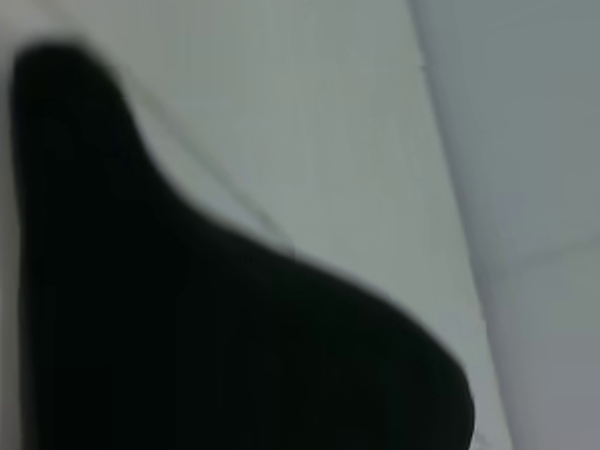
How far away from the viewer does pixel (x=6, y=6) sit? Report lengths in mm.

388

Quick one: depth of pixel (x=451, y=54)? Report lengths in mm.

1147

Which is closer to the camera if you compare pixel (x=232, y=58) and pixel (x=329, y=128)?

pixel (x=232, y=58)

Please tell me the depth of pixel (x=381, y=128) as seen from the camera. Report lengths in mm.

872

How far apart, point to point, are pixel (x=329, y=128) and pixel (x=381, y=128)? Report lengths in mm.

147

What's the camera's distance to pixel (x=46, y=26)? Report lengths in mm.

410

